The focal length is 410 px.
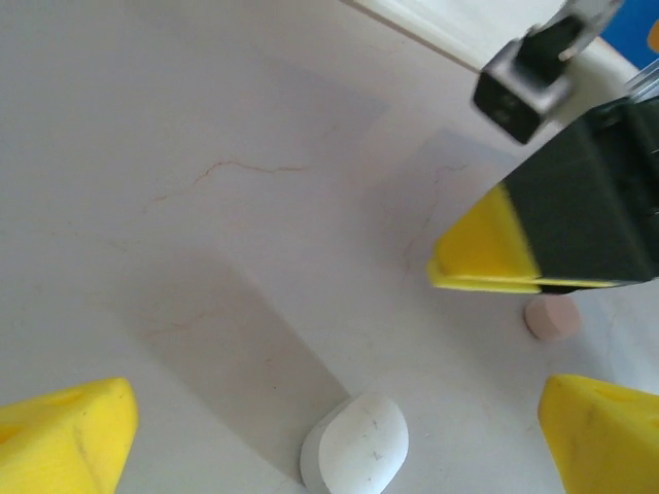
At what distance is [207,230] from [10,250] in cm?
9.1

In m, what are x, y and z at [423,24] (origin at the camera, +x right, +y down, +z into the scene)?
(0.130, -0.308, 0.557)

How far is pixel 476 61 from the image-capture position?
2.059ft

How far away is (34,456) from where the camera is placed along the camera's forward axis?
0.213ft

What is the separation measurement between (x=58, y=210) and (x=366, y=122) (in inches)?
10.56

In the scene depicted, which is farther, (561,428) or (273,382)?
(273,382)

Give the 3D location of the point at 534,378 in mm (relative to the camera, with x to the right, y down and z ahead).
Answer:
(170, 110, 334)

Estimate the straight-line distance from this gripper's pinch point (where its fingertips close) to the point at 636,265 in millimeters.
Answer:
105

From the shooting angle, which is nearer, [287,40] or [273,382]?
[273,382]

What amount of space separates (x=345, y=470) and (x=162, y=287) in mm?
123

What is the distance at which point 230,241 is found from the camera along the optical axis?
23.8 cm

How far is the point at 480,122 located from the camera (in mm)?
533

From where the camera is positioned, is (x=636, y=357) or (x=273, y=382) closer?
(x=273, y=382)

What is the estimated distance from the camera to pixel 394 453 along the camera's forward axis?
0.20 m

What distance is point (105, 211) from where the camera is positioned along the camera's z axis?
205 millimetres

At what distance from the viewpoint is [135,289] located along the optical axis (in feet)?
0.64

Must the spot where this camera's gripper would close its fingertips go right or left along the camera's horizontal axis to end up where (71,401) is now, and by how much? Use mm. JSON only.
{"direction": "left", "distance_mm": 52}

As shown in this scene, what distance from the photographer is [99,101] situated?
0.23 m

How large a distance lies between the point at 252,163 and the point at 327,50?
0.20 m

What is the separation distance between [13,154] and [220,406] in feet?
0.52

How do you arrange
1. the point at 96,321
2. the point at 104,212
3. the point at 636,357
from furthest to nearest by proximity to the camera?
the point at 636,357, the point at 104,212, the point at 96,321

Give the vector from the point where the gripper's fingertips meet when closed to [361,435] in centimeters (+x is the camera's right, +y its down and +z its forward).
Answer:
(1.4, 5.5, 9.8)

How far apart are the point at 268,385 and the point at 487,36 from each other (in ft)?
1.98

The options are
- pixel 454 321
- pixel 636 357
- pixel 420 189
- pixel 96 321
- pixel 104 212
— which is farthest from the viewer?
pixel 636 357

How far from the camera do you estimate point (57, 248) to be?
185 millimetres

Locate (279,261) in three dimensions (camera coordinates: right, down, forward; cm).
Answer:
(-3.1, 1.0, 25.0)

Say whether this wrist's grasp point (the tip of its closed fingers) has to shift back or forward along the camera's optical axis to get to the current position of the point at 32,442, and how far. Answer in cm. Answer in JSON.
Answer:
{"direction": "back", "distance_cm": 2.9}
